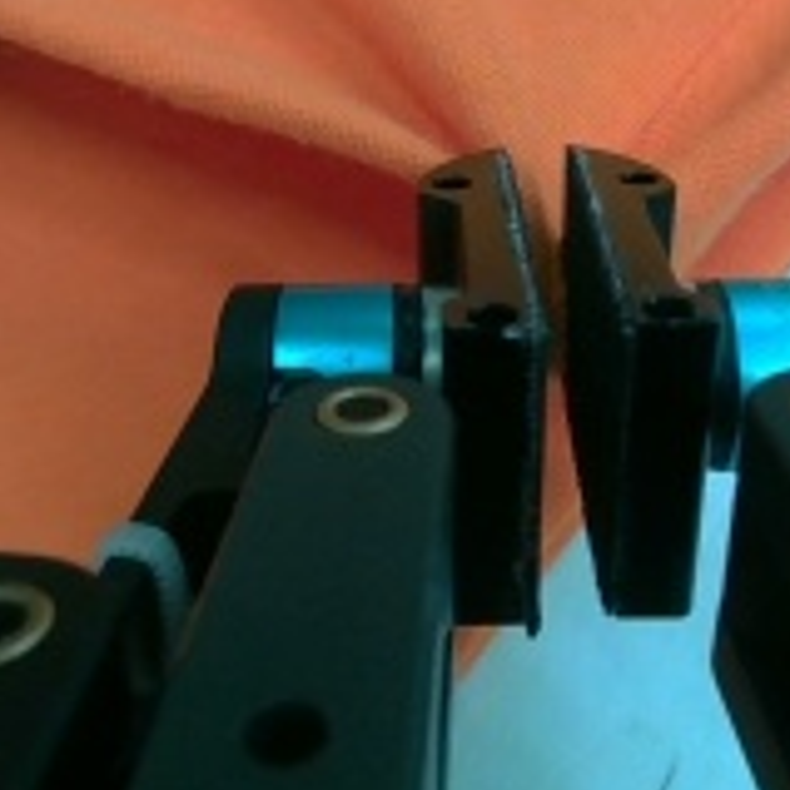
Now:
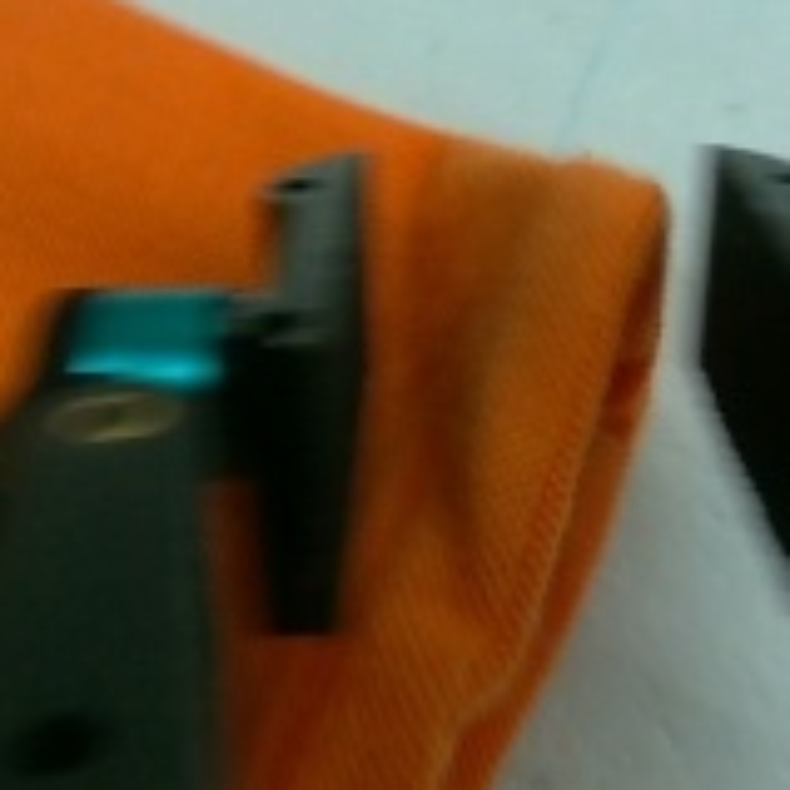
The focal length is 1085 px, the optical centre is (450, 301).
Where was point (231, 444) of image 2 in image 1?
on the gripper
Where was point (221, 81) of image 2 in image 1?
out of view
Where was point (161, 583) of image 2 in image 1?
on the gripper
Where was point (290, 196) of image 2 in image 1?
on the gripper
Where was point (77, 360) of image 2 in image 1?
on the gripper
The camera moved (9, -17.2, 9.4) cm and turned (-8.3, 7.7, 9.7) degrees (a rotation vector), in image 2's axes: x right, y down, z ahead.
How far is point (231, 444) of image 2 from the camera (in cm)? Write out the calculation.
Same point in image 1: it moves with the camera, so can't triangulate
Depth ~ 8.2 cm
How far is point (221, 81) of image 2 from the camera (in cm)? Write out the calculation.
Same point in image 1: out of view, so can't triangulate
Depth ~ 11.9 cm
